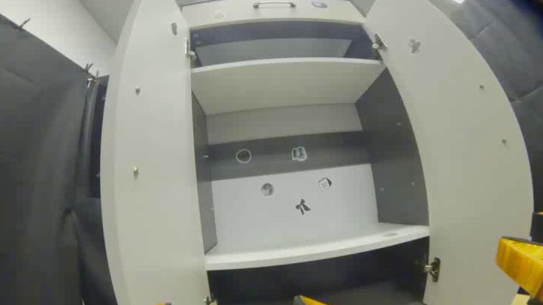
(1) How far does the surface at <34, 223> sit from the surface at <258, 4> (m)?
Solution: approximately 1.295 m
(2) 0.4 m: is the surface at <298, 215> farther than that from the camera? Write 1 for yes and 0 for no.
Solution: 1
(3) Need to know the nearer one: the surface at <394, 175> or the surface at <311, 95>.
Solution: the surface at <394, 175>
(4) The surface at <394, 175> and the surface at <311, 95>: distance (m)?
Solution: approximately 0.408 m
(5) Could you estimate how far the surface at <354, 216> is from the camera (m)?
Solution: approximately 0.748 m
(6) How far is it from the surface at <257, 130> over to the surface at <298, 215> (m)?
Solution: approximately 0.342 m
(7) Depth of the surface at <34, 223> from the viewer (m)?
Solution: approximately 0.555 m
